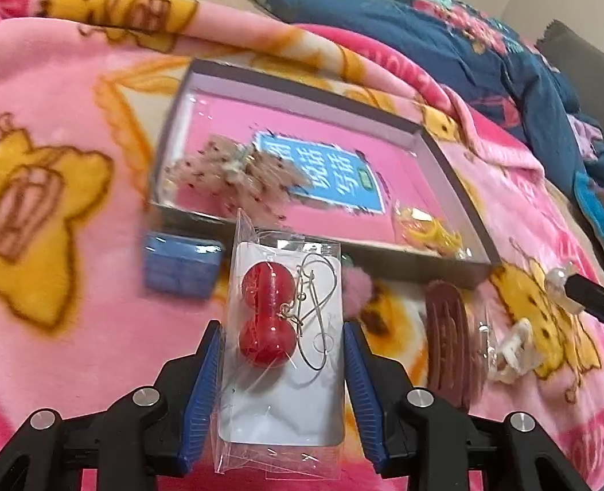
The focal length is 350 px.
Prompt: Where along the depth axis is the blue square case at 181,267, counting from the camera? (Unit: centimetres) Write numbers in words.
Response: Nineteen centimetres.

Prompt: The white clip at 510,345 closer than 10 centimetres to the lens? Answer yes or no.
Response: No.

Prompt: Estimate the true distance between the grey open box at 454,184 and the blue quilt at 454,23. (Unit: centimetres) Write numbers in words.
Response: Forty-four centimetres.

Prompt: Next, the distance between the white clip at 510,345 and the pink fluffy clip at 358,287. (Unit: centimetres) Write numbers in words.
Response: Fifteen centimetres.

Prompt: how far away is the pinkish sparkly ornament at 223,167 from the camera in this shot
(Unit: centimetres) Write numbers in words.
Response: Twenty-four centimetres.

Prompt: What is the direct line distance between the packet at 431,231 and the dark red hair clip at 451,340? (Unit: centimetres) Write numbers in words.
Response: Twelve centimetres.

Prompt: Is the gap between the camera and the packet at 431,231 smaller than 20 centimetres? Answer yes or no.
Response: No.

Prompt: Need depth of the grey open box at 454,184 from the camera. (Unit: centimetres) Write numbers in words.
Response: Thirty-eight centimetres.

